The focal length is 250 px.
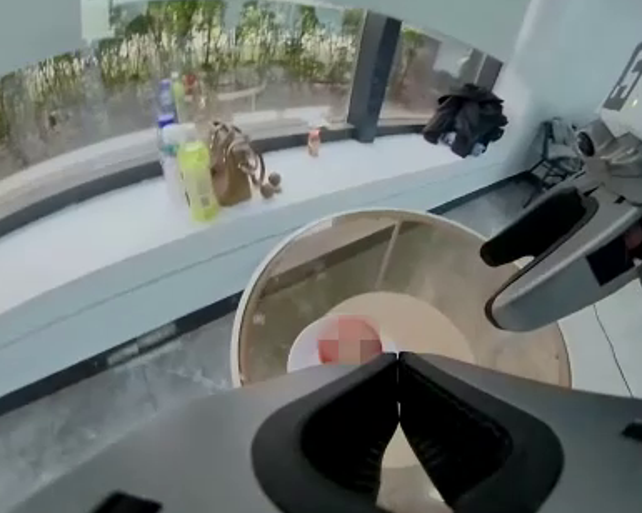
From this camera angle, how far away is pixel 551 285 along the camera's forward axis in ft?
0.29

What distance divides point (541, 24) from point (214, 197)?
1.91 meters

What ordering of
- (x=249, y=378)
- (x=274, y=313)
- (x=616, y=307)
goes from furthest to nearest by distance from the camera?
(x=616, y=307) > (x=274, y=313) > (x=249, y=378)

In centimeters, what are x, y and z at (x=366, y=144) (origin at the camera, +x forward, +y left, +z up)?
(105.5, -18.3, 50.7)

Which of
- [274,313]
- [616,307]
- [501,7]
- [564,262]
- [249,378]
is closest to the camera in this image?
[564,262]

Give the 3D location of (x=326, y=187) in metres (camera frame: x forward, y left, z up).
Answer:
(0.798, -0.011, 0.220)

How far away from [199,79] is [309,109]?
0.45m

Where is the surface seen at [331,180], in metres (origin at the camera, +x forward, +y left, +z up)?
(0.825, -0.027, 0.252)

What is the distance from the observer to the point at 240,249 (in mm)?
767

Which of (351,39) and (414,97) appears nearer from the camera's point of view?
(351,39)

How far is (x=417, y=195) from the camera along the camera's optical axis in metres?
1.09

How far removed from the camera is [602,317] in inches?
34.04

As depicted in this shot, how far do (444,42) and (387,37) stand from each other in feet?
1.74

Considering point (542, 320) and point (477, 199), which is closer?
point (542, 320)

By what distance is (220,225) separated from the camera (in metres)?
0.67

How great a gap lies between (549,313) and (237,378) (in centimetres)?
38.4

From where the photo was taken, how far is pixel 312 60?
0.84 metres

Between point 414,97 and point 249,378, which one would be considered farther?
point 414,97

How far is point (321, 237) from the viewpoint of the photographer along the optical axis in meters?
0.55

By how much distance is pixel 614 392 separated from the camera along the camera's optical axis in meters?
0.59

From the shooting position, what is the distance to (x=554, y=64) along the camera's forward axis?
2.803ft

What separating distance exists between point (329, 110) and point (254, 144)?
384 mm

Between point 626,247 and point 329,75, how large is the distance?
1140 millimetres
